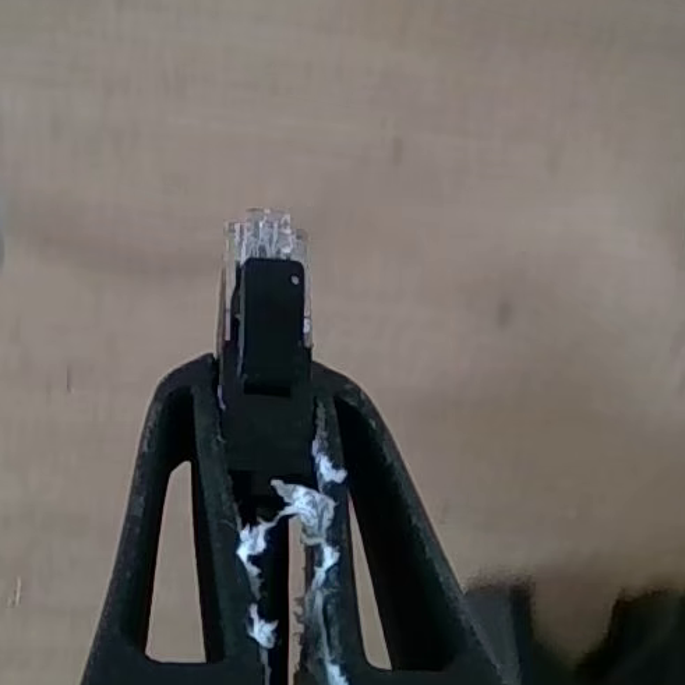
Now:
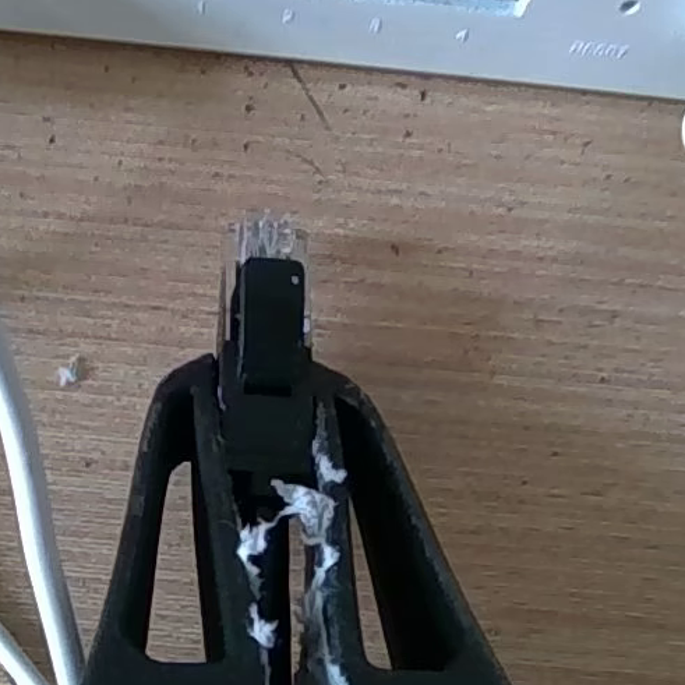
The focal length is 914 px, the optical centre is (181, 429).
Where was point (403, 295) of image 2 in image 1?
[118, 27]
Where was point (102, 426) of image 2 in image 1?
out of view
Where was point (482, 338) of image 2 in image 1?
[176, 61]
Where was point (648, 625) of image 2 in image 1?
hidden
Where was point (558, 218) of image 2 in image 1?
out of view
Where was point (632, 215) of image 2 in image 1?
out of view
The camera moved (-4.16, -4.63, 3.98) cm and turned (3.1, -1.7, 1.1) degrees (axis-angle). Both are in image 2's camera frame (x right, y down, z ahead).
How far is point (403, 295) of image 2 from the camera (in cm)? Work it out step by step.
Match in image 1: (118, 27)
Lens distortion: small
Corrected for the turn = (118, 27) rotated by (-3.1, 1.7, -1.1) degrees = (139, 86)
Shift in x = 139 − 403 = -264 px
Pixels from centre = 139 − 181 = -42 px
Depth = (focal length × move right − pixels from centre × move ahead) ÷ shift = (914 × (-4.16) − (-42) × 3.98) ÷ (-264) = (-3802.24 − (-167.16)) ÷ (-264) = -3635.08 ÷ (-264) = 13.8 cm
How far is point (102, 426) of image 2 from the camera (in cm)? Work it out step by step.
Match in image 1: out of view, so can't triangulate
Depth ≈ 12.9 cm
